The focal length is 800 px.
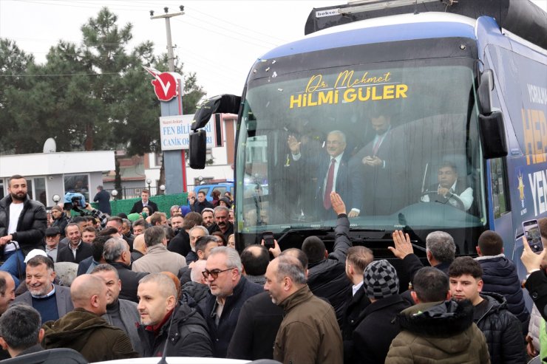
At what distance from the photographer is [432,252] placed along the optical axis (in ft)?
21.6

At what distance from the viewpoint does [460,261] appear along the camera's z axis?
17.7 feet

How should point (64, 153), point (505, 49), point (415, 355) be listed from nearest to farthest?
point (415, 355) < point (505, 49) < point (64, 153)

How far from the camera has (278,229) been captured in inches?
325

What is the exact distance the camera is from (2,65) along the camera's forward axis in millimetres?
51250

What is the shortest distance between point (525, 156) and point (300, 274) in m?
5.25

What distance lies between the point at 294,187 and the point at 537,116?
13.1 feet

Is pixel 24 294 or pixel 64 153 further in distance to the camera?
pixel 64 153

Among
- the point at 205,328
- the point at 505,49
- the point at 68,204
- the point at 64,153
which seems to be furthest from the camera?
the point at 64,153

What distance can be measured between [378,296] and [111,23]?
4825 cm

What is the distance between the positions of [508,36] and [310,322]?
602cm

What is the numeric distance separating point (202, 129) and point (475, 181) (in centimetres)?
332

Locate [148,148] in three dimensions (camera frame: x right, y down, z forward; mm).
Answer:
(-8184, -2173, 52156)

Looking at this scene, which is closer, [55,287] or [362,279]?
[362,279]

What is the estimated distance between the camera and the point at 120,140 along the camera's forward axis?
5131 centimetres

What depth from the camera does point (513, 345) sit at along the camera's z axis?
16.8 feet

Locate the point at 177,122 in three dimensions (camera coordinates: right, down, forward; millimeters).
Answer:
(-3681, -2285, 30469)

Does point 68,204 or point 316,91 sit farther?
point 68,204

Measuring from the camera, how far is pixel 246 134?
8797 mm

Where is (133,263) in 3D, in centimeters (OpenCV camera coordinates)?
(-148, 86, 844)

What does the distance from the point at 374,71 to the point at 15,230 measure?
4716 millimetres

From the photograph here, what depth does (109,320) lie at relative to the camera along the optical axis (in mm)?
5992

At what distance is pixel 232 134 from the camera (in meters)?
77.1
